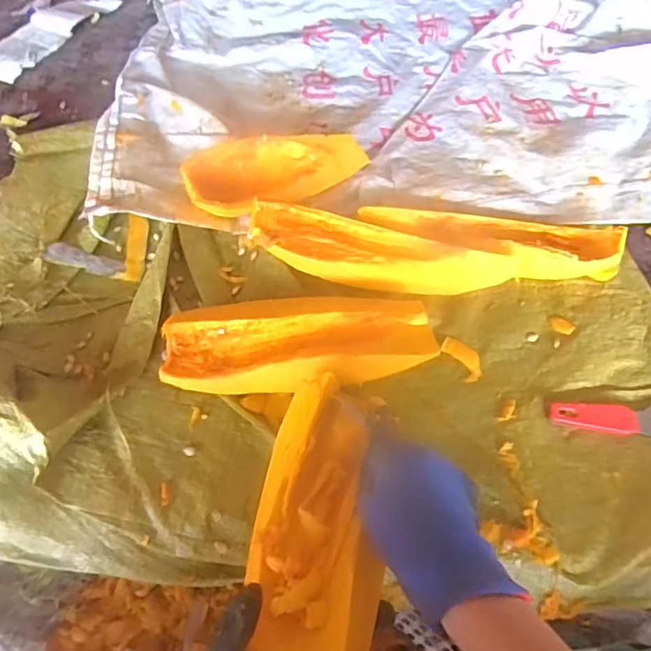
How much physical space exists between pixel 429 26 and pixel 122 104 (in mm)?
505

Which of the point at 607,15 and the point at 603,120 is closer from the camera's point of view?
the point at 603,120

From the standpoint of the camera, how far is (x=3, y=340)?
54.3 cm

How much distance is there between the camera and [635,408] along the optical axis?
55.0 centimetres

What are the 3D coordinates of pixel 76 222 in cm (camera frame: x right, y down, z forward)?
(-29.4, -12.2, 64.7)

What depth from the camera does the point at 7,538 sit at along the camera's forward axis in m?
0.477

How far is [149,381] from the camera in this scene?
549 millimetres

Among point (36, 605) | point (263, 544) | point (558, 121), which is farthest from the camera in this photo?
point (558, 121)

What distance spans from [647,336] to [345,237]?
347 mm

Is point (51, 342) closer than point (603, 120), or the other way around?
point (51, 342)

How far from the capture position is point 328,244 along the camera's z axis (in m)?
0.610

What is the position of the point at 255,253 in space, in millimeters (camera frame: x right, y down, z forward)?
(-81, -84, 636)

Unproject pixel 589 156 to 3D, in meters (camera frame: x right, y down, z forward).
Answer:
(0.356, -0.228, 0.737)

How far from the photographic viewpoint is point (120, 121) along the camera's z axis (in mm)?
718

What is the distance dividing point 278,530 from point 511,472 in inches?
8.99

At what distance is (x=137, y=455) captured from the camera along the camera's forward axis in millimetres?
510

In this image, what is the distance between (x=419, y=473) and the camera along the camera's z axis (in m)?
0.494

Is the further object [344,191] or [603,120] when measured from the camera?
[603,120]

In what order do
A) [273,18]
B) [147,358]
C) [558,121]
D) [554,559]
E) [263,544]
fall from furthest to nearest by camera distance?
1. [273,18]
2. [558,121]
3. [147,358]
4. [554,559]
5. [263,544]

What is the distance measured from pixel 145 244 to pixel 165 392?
0.642 feet

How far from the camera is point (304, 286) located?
2.001 feet

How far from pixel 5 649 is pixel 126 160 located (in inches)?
23.00

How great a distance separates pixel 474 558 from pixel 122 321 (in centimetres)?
41.2
